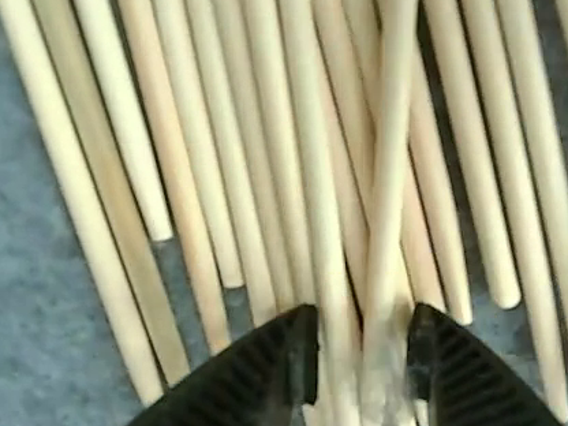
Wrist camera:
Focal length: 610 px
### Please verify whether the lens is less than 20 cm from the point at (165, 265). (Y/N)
Y

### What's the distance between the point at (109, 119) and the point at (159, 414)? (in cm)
5.7 cm

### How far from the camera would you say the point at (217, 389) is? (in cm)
10.1 cm

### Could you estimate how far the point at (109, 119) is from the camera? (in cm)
12.2 cm

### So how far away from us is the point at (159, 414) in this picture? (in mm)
95 mm

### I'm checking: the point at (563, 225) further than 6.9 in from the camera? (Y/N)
N

